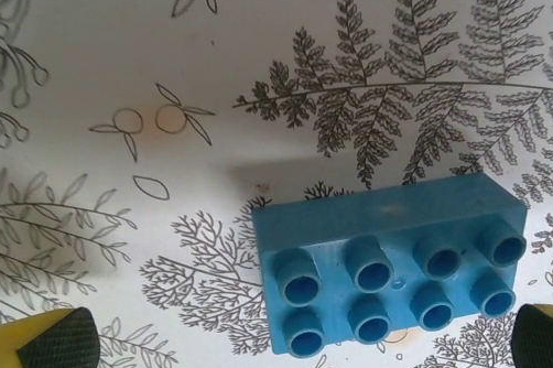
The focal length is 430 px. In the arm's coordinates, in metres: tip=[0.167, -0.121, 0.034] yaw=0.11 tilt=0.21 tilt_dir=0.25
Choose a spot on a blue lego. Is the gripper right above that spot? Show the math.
Blue lego: at (361, 267)
Spot straight below the gripper: (300, 315)
Offset right in the image: about 0.012 m
Offset up in the image: about 0.013 m
Image right, in the arm's axes = (cos(yaw), sin(yaw)) = (cos(0.11), sin(0.11)) = (0.994, 0.110)
Image up, in the arm's axes = (-sin(yaw), cos(yaw)) = (-0.110, 0.994)
Move = offset right * image right + offset up * image up = 0.012 * (0.994, 0.110) + 0.013 * (-0.110, 0.994) = (0.010, 0.014) m
New position = tip + move = (0.167, -0.121) + (0.010, 0.014) = (0.177, -0.107) m
Length of the move = sqrt(0.010^2 + 0.014^2) = 0.017 m
Lined up (within 0.02 m)? 0.017 < 0.02, so yes
